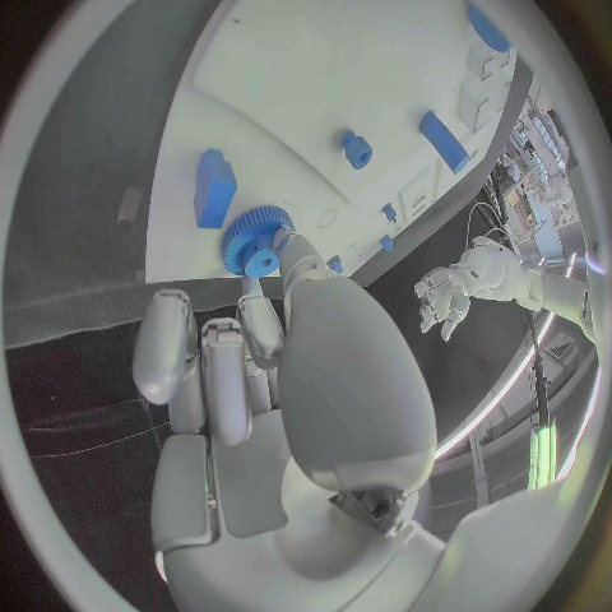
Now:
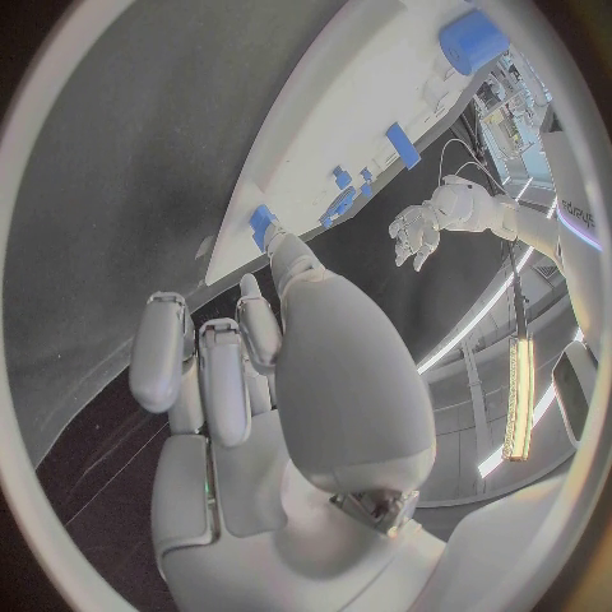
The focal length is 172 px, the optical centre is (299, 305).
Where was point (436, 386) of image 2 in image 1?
[440, 480]
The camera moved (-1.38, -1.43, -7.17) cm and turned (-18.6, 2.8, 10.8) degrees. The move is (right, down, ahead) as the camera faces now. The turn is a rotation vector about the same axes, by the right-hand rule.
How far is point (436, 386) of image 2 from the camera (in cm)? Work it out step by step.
In image 1: (440, 480)
Lens distortion: too large to triangulate
Estimated depth ≈ 223.7 cm
